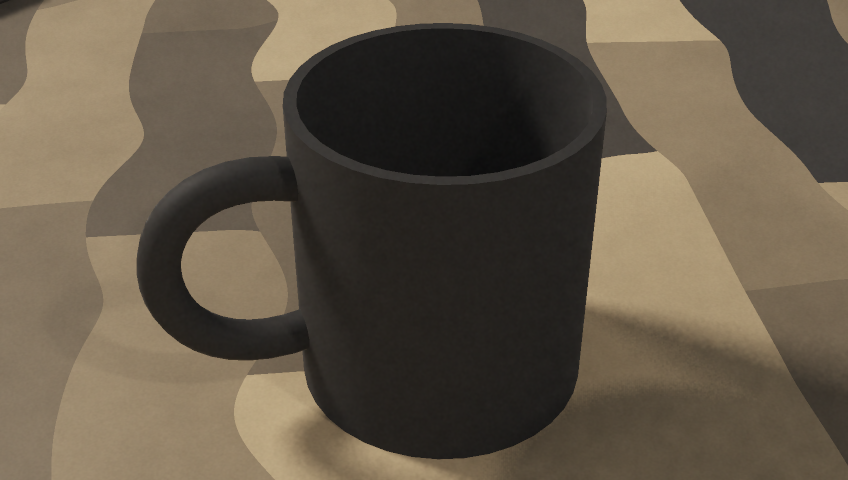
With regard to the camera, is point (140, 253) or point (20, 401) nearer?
point (140, 253)

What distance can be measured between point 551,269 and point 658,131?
0.159 m

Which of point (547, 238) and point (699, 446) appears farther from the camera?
point (699, 446)

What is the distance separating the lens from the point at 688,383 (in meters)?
0.300

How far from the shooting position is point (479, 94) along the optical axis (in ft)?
0.973

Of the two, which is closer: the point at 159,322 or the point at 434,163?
the point at 159,322

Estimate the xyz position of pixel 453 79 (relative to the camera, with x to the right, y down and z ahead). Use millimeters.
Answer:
(7, -41, 295)

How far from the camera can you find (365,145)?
0.300 m

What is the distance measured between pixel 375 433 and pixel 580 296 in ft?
0.192

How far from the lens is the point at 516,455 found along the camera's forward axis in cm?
28.0

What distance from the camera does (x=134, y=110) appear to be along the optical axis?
410mm

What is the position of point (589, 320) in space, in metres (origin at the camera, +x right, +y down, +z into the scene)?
(0.045, 0.022, 0.320)

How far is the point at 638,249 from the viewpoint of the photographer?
34.6 centimetres

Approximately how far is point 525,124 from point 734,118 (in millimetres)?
140

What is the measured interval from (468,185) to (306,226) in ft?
0.147

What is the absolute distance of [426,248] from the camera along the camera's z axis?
0.793 ft

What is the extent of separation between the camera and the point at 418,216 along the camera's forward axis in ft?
0.778
